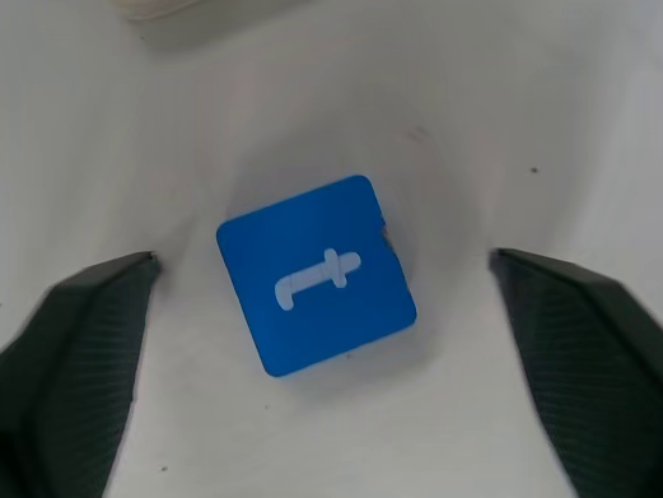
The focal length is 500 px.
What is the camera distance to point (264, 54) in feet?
0.345

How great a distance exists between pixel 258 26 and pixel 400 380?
8.0 cm

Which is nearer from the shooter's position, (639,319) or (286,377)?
(639,319)

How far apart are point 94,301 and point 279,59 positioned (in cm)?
6.4

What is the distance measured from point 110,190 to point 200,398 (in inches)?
1.83

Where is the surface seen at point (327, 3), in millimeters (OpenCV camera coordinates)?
(-1, -53, 106)

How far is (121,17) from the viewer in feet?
0.324

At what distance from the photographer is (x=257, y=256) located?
9.2 centimetres

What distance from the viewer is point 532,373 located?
87mm

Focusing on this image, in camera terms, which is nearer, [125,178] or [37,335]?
[37,335]

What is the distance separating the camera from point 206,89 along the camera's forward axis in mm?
104

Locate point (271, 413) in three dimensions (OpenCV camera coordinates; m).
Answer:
(-0.012, 0.033, 0.101)

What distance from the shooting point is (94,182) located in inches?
4.00

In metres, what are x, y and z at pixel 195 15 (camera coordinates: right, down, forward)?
(-0.029, -0.049, 0.102)

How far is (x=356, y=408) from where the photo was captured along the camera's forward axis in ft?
0.336

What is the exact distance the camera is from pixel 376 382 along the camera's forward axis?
103mm

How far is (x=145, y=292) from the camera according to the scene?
3.55 inches

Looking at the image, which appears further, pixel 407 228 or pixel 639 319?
pixel 407 228

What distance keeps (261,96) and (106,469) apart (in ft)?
0.246

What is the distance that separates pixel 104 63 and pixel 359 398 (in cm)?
8.7

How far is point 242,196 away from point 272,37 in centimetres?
3.5
